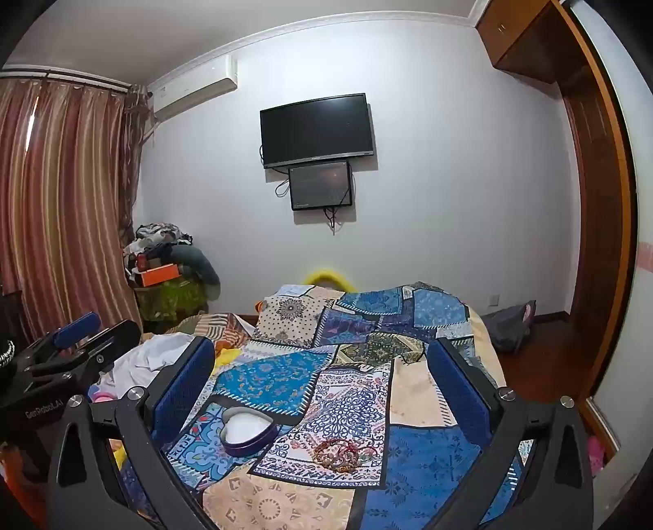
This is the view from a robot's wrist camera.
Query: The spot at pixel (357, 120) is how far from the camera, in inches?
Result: approximately 54.0in
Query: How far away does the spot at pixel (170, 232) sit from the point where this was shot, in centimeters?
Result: approximately 166.8cm
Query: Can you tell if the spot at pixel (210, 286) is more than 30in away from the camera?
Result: yes
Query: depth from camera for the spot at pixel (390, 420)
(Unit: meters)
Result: approximately 0.336m
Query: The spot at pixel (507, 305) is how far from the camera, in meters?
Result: approximately 1.491m
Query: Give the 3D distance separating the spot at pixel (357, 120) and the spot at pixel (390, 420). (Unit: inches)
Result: approximately 62.1in
